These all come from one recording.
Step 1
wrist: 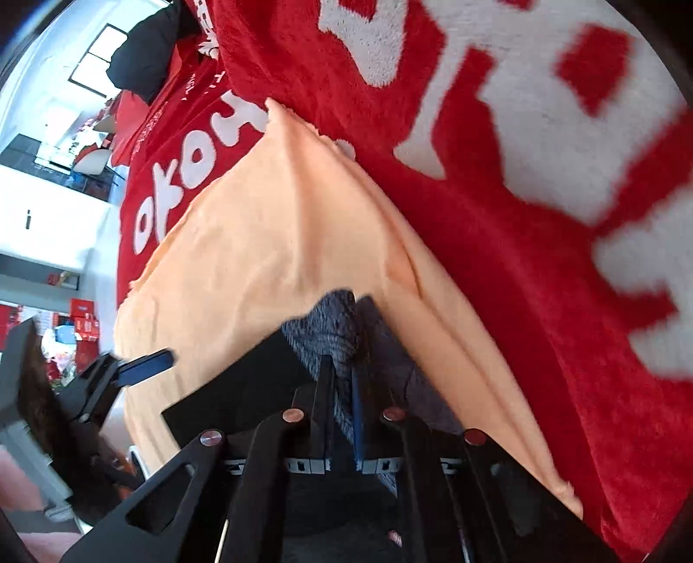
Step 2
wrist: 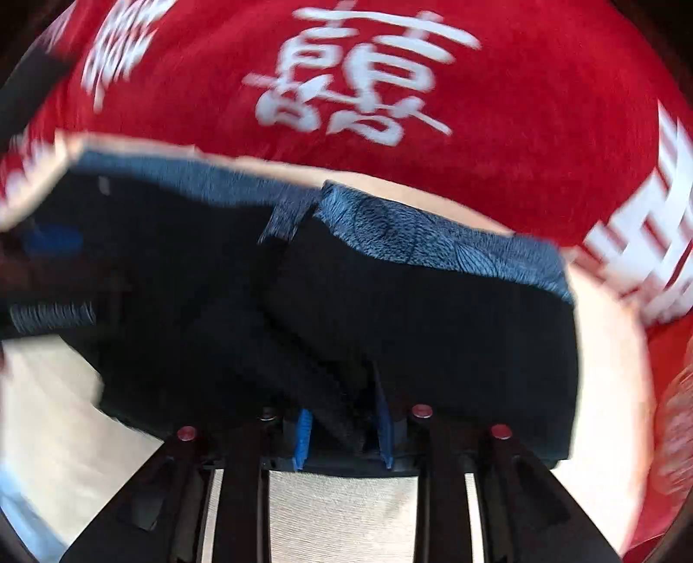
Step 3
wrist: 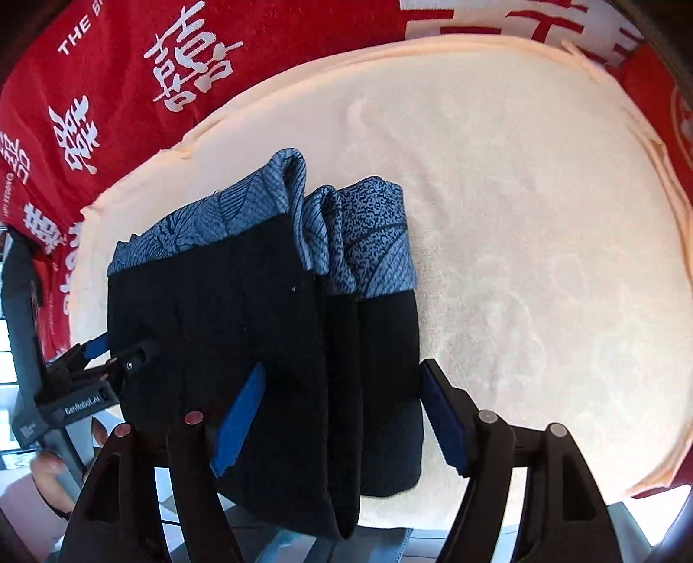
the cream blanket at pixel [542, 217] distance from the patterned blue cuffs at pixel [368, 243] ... 0.13 metres
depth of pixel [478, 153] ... 0.15 metres
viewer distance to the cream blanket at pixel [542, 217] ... 0.13 metres
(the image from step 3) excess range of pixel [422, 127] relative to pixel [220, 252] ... 0.04 metres
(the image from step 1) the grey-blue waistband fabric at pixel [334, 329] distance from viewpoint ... 0.13 metres
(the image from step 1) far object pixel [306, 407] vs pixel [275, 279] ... pixel [275, 279]
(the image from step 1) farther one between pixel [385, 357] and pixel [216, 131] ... pixel [216, 131]
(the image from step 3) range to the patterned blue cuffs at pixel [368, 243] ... 0.11 metres
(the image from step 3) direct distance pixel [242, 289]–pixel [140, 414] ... 0.16 metres
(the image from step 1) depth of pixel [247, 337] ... 0.19 metres
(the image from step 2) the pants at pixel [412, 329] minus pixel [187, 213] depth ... -0.04 metres
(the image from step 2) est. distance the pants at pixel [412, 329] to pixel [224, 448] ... 0.11 metres
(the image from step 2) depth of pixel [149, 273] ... 0.16 metres
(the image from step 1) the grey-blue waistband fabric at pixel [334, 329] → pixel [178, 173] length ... 0.35 metres
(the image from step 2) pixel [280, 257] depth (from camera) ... 0.17 metres
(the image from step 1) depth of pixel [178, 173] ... 0.31 metres
